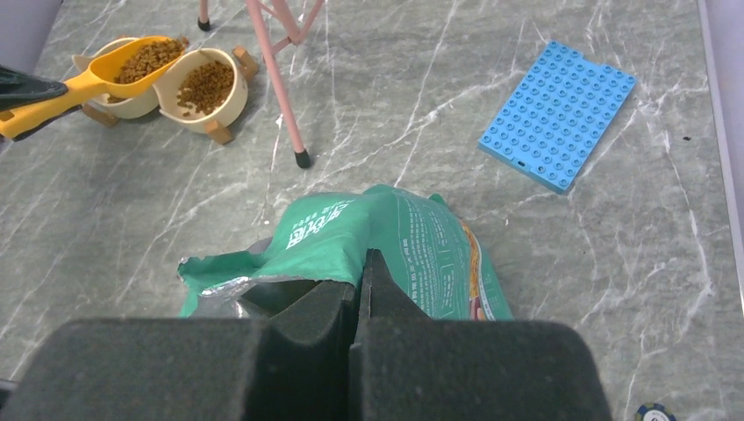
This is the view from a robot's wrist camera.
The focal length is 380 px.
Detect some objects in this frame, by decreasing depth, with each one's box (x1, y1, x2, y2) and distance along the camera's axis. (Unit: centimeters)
- white pet bowl: [72, 38, 158, 119]; 59.5 cm
- white pet bowl: [154, 48, 248, 133]; 57.9 cm
- blue plastic building plate: [479, 41, 636, 193]; 50.4 cm

